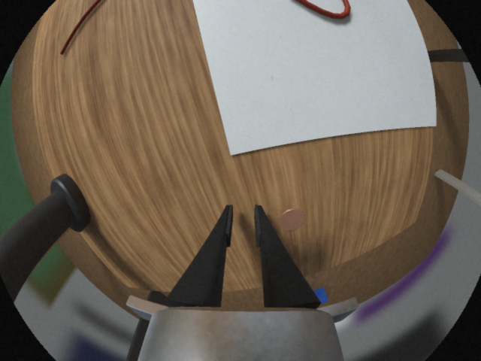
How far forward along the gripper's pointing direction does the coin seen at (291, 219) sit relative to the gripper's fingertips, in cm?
1.3 centimetres
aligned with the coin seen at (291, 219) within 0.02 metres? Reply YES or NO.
NO
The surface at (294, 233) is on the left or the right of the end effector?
Right
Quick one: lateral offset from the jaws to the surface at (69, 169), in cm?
23.4 centimetres to the left
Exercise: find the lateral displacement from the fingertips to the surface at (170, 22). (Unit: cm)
6.0 centimetres to the left
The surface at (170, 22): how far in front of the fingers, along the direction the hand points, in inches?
0.5 inches
